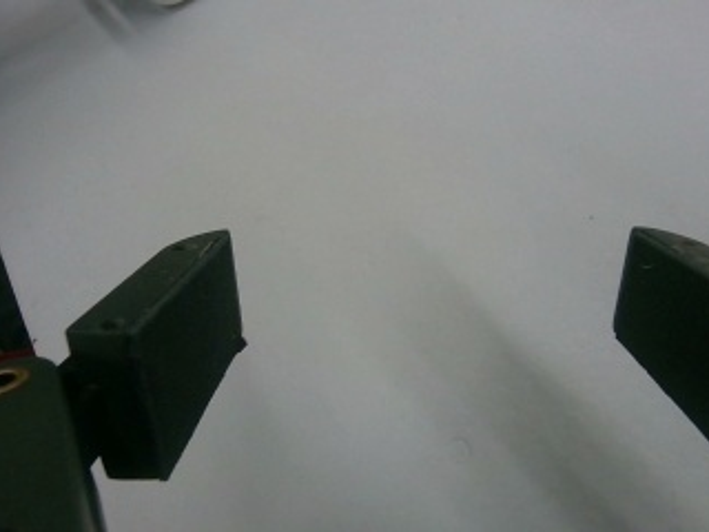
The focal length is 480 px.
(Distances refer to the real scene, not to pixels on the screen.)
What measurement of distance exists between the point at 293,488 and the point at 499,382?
7.0cm

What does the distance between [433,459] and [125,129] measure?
0.244m

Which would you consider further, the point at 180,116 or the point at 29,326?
the point at 180,116

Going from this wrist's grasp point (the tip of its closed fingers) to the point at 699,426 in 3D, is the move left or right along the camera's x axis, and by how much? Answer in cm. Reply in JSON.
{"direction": "right", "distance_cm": 3.9}

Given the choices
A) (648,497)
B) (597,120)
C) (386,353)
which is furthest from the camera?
(597,120)

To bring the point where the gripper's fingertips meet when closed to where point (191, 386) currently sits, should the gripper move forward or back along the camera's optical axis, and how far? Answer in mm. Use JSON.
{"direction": "back", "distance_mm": 28}

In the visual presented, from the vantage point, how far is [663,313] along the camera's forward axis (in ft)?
0.270

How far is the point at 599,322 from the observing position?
0.466 feet

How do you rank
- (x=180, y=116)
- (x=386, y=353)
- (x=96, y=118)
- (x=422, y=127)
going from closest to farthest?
(x=386, y=353) → (x=422, y=127) → (x=180, y=116) → (x=96, y=118)

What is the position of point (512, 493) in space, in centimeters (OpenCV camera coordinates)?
(4.3, 6.1, 12.6)

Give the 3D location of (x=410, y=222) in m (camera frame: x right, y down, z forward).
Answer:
(0.022, -0.017, 0.184)

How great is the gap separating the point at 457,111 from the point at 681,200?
9.6 cm

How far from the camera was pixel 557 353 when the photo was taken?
0.464 feet

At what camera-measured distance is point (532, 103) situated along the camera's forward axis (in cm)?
19.7

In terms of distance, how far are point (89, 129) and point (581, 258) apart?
275mm

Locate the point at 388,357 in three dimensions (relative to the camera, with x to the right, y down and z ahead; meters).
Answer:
(0.012, 0.030, 0.159)

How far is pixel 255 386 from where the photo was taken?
0.168 metres

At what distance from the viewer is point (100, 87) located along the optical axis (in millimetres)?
310

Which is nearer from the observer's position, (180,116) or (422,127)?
(422,127)

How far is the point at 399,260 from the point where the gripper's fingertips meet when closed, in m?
0.066

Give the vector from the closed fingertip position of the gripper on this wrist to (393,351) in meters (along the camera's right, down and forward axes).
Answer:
(-0.005, 0.022, 0.048)

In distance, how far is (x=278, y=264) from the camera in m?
0.194

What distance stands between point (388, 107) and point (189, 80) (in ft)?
0.431

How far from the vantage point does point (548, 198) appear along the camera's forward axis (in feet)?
0.560

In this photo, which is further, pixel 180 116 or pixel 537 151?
pixel 180 116

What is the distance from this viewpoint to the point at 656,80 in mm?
184

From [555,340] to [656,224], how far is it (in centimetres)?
5.4
